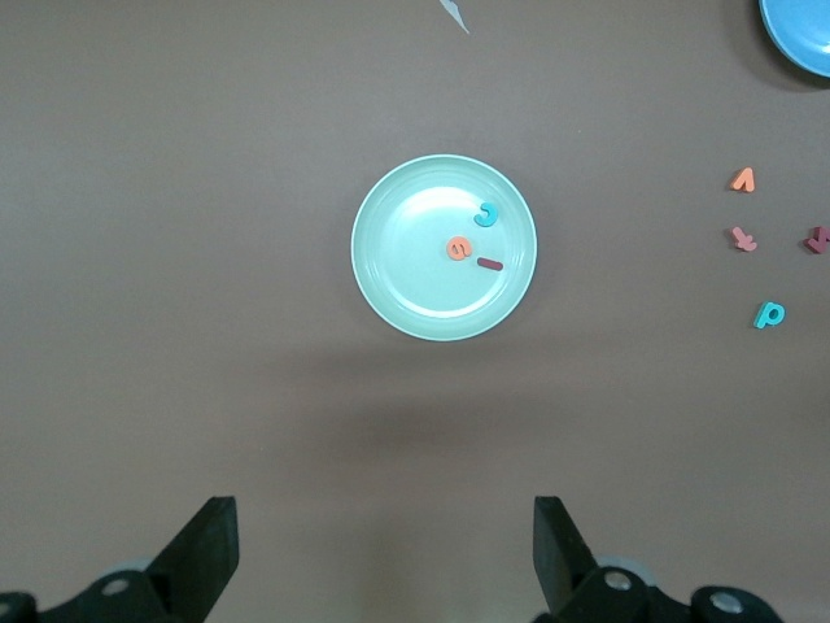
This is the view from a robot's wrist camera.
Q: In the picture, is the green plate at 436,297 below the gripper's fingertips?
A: No.
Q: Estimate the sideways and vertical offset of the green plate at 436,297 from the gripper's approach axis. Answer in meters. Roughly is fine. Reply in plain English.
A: The sideways and vertical offset from the gripper's axis to the green plate at 436,297 is 0.03 meters right and 0.05 meters up.
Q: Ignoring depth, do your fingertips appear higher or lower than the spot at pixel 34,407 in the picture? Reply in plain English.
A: In the picture, the fingertips appear lower than the spot at pixel 34,407.
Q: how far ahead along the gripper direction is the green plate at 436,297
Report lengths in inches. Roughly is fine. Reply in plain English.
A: The forward offset of the green plate at 436,297 from the gripper's fingertips along the gripper's pointing direction is 16 inches.
